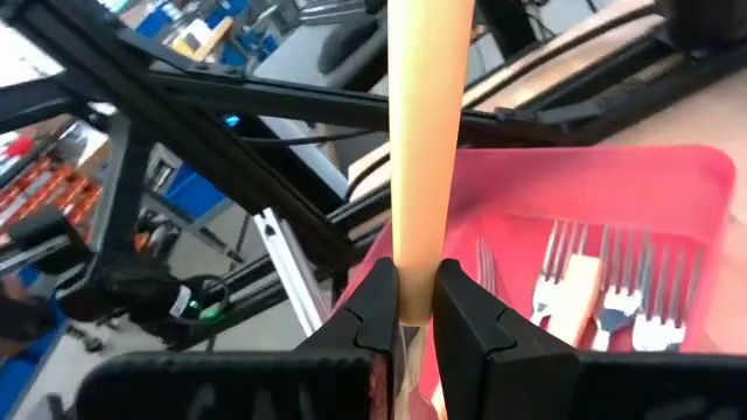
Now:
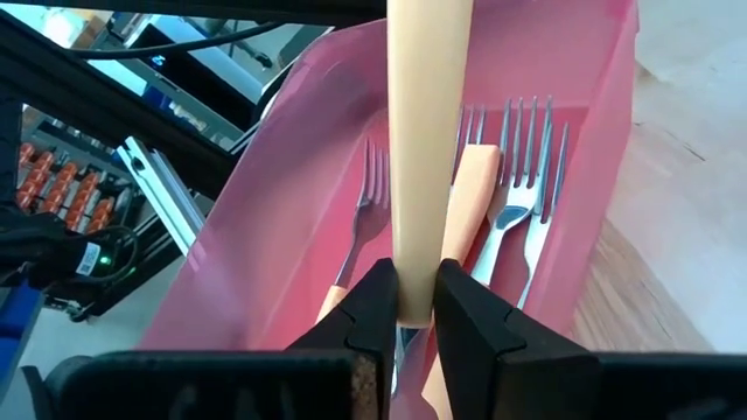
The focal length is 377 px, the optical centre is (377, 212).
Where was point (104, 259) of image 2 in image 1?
[193, 303]
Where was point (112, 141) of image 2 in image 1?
[253, 210]
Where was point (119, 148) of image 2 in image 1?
[256, 216]
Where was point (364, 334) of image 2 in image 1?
on the gripper
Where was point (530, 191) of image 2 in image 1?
[631, 298]
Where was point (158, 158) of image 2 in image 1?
[285, 226]
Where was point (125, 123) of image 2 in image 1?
[268, 196]
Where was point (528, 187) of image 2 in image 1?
[628, 294]
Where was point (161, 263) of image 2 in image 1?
[248, 312]
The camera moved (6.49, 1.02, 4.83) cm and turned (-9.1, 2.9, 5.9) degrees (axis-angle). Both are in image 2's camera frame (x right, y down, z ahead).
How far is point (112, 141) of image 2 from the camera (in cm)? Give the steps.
Match in image 1: (253, 210)
Lens distortion: small
Without the rotation = (253, 210) rotated by (9.1, -2.9, -5.9) degrees = (227, 163)
Parallax in x = 227 − 112 = 115 px
Pixels from centre = 227 − 377 = -150 px
Depth = (focal length × move right − pixels from centre × move ahead) / parallax = (377 × 6.49 − (-150) × 4.83) / 115 = (2446.73 − (-724.5)) / 115 = 3171.23 / 115 = 27.6 cm
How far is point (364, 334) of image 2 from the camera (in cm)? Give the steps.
Match in image 1: it moves with the camera, so can't triangulate
Depth ≈ 6.3 cm
